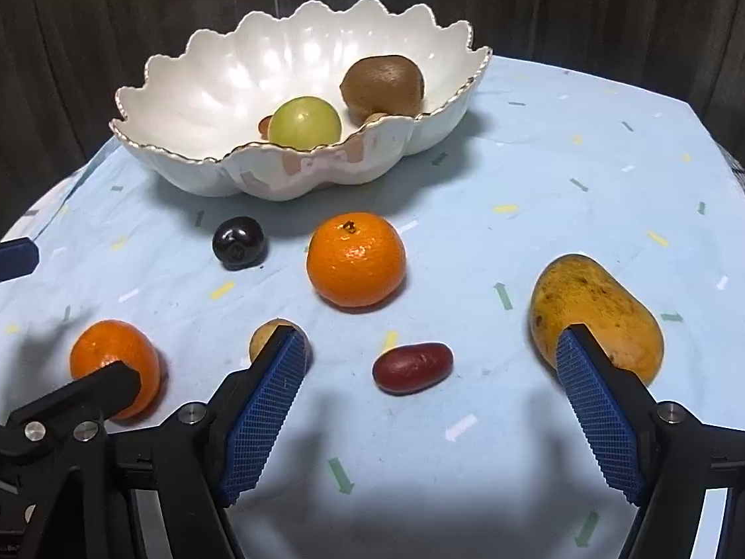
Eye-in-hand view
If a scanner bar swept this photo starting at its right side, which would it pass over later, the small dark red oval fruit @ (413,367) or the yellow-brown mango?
the small dark red oval fruit
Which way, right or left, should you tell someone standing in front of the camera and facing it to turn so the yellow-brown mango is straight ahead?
left
